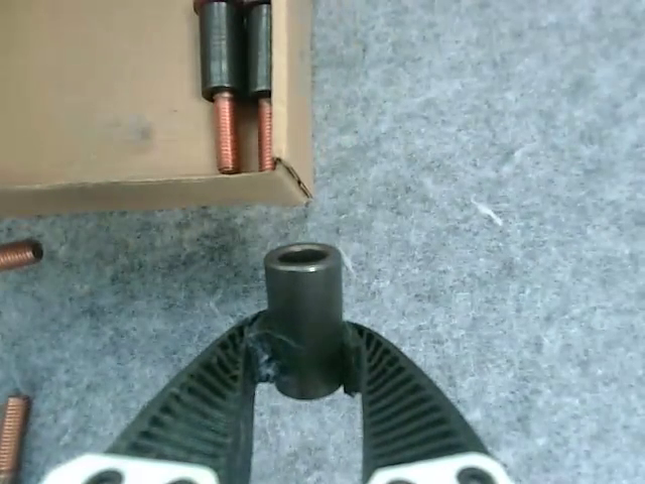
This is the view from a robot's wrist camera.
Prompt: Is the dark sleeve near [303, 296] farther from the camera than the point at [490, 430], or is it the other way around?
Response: the point at [490, 430]

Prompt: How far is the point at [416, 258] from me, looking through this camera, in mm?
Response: 175 millimetres

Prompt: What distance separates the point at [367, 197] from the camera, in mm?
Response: 179 millimetres

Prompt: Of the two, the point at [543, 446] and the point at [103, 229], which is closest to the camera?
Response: the point at [543, 446]

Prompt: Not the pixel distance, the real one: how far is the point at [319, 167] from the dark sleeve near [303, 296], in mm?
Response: 90 millimetres

